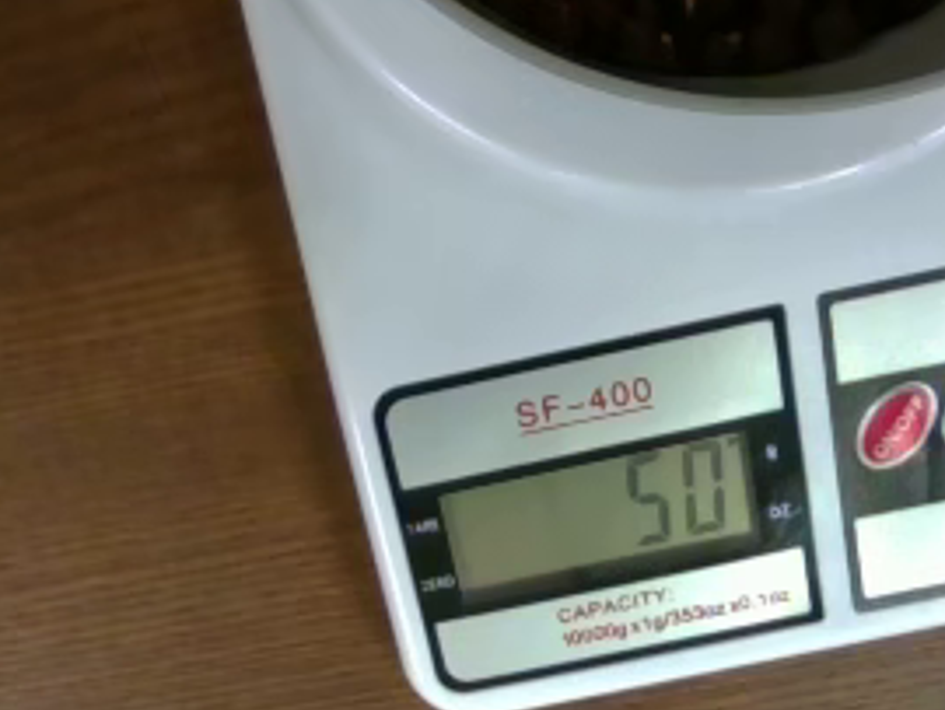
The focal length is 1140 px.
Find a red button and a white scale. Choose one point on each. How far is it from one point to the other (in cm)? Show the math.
Red button: at (904, 414), depth ≈ 18.8 cm
White scale: at (803, 361), depth ≈ 18.6 cm
Gap in the image plane ≈ 2.0 cm
Depth gap = 18.8 - 18.6 = 0.2 cm
Straight-line distance = sqrt(gap in the image plane^2 + depth gap^2) = sqrt(2.0^2 + 0.2^2) = 2.0 cm
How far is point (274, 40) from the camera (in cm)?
17.4
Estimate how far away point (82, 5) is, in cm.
19.8
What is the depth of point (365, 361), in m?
0.18
